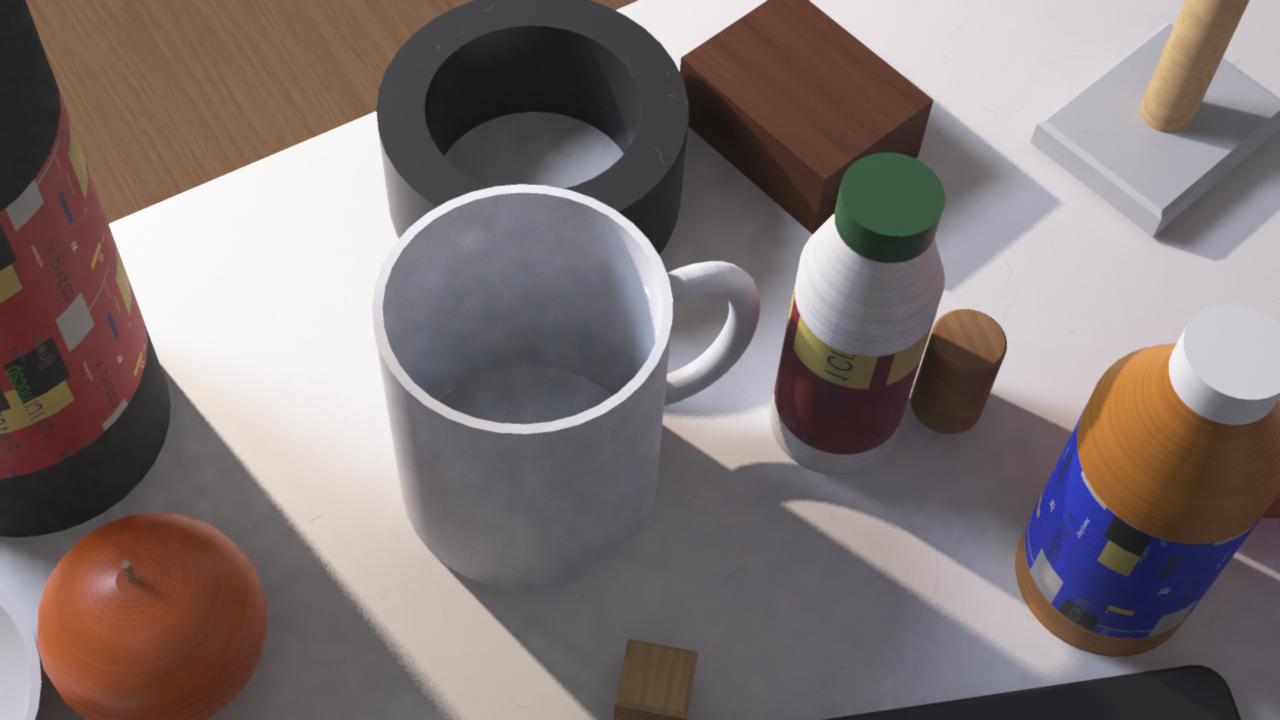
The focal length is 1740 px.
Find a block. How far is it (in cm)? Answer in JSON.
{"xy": [655, 682], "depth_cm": 52.6}
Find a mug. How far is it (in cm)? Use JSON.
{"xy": [533, 351], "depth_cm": 59.7}
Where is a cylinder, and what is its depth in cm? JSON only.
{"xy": [958, 371], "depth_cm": 56.8}
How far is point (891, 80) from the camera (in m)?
0.643
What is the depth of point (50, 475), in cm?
54.2
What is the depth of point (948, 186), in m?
0.660
